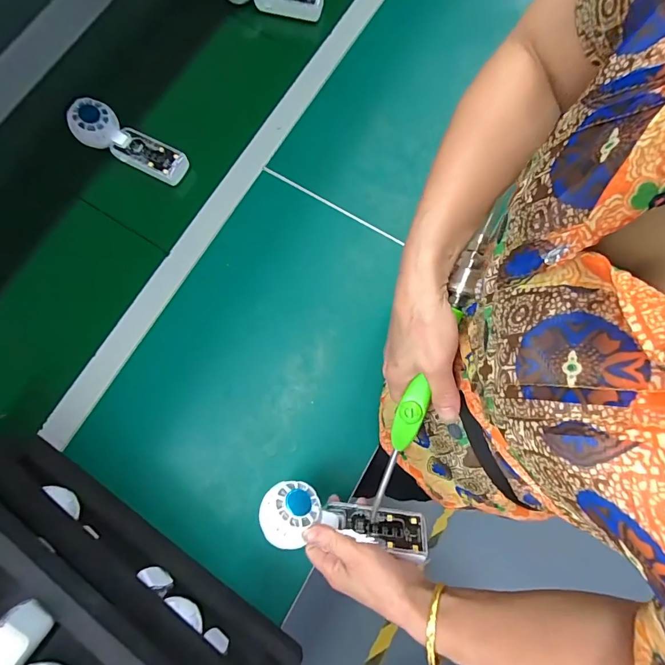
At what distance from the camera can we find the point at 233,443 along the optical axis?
0.501 m

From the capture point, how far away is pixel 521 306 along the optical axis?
0.186 metres

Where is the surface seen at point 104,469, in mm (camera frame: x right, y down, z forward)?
(-287, 173, 482)

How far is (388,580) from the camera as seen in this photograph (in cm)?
34.1

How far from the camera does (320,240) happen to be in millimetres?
570

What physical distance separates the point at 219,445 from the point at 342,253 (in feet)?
1.038

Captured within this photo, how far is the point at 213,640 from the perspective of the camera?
1.418 ft

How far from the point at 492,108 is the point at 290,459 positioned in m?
0.432

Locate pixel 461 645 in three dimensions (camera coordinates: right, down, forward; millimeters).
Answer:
(101, 244, 299)

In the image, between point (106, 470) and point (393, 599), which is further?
point (106, 470)

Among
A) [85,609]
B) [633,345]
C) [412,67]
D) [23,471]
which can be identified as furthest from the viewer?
[412,67]

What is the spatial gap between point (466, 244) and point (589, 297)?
15.4 cm

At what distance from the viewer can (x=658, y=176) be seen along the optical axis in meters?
0.142

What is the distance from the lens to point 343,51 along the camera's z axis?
0.648 meters

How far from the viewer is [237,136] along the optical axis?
79.5 cm

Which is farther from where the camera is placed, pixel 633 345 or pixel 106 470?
pixel 106 470

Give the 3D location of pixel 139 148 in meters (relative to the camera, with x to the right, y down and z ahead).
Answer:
(-0.286, -0.273, 0.567)

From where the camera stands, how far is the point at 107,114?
555mm

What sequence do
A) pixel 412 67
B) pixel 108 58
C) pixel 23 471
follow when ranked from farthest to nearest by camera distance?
pixel 108 58 → pixel 412 67 → pixel 23 471

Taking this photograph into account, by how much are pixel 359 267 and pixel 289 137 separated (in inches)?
9.27

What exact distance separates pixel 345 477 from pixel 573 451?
1.261 ft

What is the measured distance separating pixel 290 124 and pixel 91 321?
1.428ft

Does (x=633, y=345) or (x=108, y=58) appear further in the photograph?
(x=108, y=58)
